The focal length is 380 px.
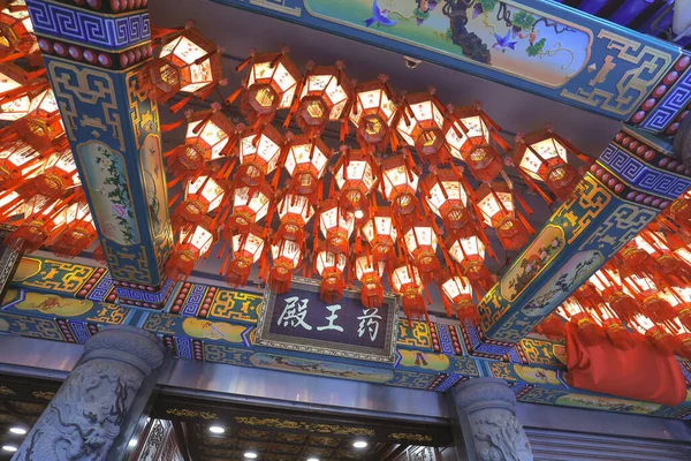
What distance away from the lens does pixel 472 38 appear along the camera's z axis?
8.14ft

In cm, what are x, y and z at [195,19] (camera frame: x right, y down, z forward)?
(-123, -173, 314)

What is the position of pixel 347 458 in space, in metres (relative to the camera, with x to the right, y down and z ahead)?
(0.04, 4.61, 7.79)

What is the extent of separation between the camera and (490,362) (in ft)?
16.9

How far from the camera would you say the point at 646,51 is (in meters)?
2.42

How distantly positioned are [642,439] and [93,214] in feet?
26.0

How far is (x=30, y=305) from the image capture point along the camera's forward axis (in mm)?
4359

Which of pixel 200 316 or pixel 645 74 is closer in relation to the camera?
pixel 645 74

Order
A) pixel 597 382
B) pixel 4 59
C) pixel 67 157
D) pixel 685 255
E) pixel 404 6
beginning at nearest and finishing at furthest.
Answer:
pixel 404 6
pixel 4 59
pixel 67 157
pixel 685 255
pixel 597 382

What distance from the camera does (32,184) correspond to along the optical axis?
3.18 m

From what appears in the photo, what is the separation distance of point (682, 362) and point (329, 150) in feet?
20.7

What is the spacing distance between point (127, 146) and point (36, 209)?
5.29 feet

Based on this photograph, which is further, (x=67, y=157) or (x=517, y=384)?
(x=517, y=384)

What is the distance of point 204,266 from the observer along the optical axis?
5.52 metres

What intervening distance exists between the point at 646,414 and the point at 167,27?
26.6 ft

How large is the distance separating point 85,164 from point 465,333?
473 centimetres

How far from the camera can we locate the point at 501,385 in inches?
191

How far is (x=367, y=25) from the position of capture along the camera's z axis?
2391 millimetres

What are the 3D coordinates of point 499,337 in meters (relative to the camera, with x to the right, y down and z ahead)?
(1.95, 1.35, 4.88)

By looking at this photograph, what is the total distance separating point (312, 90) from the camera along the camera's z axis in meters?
2.91

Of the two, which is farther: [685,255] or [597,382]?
[597,382]

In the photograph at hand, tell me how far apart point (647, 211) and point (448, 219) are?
172 cm

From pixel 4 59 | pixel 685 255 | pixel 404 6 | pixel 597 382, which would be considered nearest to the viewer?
pixel 404 6
